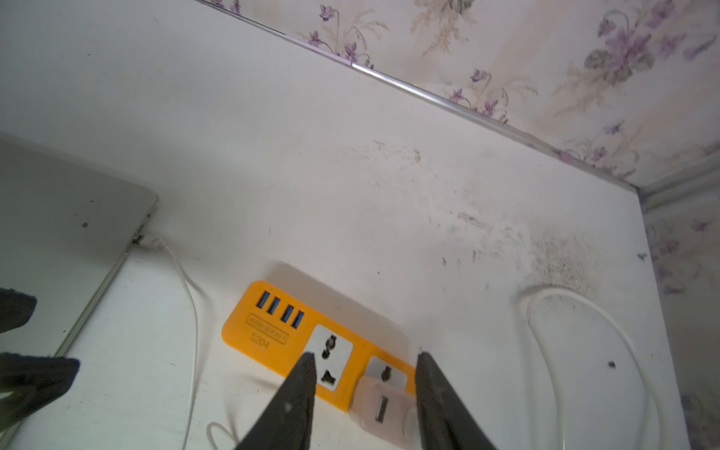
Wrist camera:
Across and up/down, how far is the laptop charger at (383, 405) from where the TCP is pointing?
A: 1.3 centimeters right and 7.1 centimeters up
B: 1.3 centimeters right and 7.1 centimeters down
B
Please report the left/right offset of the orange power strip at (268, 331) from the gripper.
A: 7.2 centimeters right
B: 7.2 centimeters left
B
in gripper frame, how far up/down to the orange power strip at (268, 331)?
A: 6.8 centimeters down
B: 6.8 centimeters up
A
